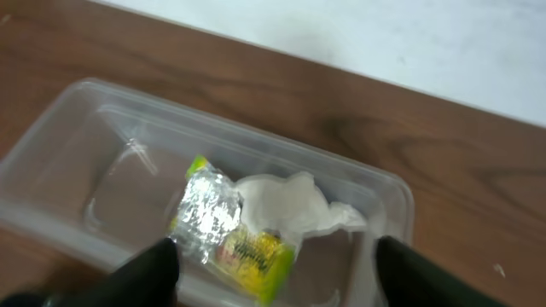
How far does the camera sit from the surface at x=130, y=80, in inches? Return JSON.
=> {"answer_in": 15.2}
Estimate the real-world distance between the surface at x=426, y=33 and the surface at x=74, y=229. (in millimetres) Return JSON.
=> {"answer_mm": 454}
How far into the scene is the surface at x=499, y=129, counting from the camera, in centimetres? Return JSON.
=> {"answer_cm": 37.8}
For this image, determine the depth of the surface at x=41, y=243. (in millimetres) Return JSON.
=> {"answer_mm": 286}
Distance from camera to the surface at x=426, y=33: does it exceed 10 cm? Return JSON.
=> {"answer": true}
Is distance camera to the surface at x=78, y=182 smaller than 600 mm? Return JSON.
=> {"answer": true}
